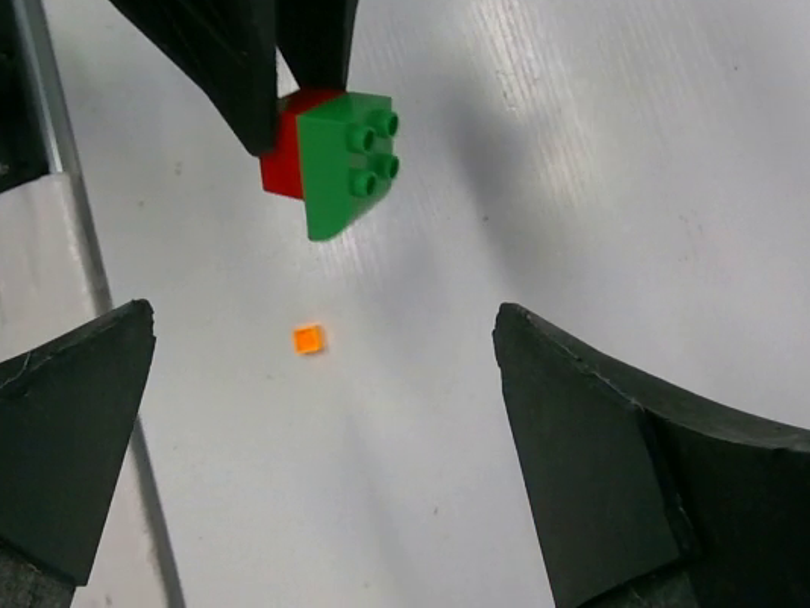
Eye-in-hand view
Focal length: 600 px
[request] With y measured upward from the image's bottom edge, which of the small orange lego located at <308, 338> or the green lego located at <349, 164> comes first when sorting by y descending?
[A] the small orange lego
[B] the green lego
[reply] [B] the green lego
[request] With pixel x increasing to the right, is the red lego located at <281, 164>'s x-coordinate minus the image centre's x negative or positive?
[A] positive
[B] negative
[reply] [B] negative
[request] To stretch a string straight from the camera to one object, which needs the shorter string, the green lego located at <349, 164> or the small orange lego located at <308, 338>?
[A] the small orange lego
[B] the green lego
[reply] [B] the green lego
